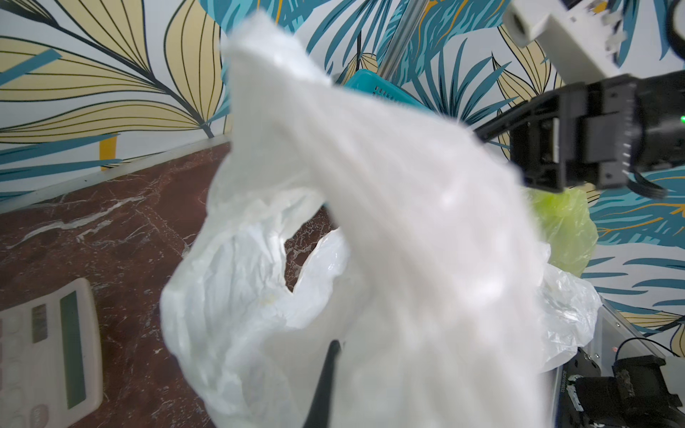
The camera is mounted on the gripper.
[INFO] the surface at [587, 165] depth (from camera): 16.9 cm
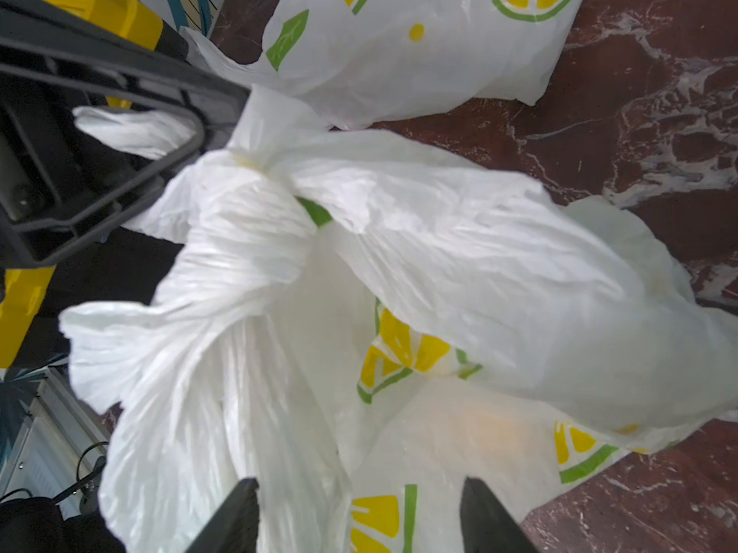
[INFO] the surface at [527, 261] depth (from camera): 9.8 cm
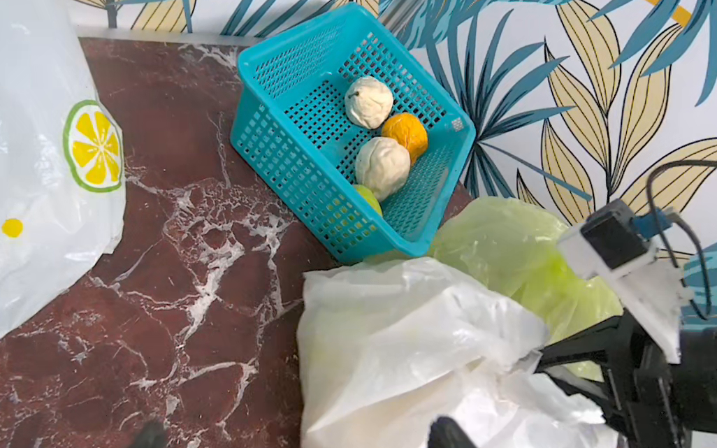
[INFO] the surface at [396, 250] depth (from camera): 48.1 cm
